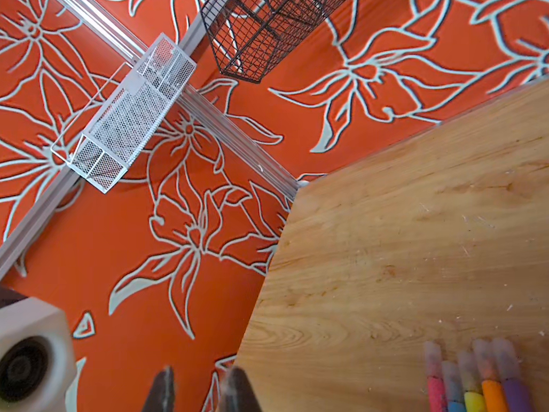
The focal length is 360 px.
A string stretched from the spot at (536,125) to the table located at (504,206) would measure 4.3 inches.
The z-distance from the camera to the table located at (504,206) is 18.1 inches.
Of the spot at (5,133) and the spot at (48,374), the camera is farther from the spot at (5,133).
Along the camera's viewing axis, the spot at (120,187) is 25.6 inches out.
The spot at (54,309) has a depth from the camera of 4.4 inches.
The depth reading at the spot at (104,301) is 23.1 inches.
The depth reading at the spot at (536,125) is 19.5 inches.
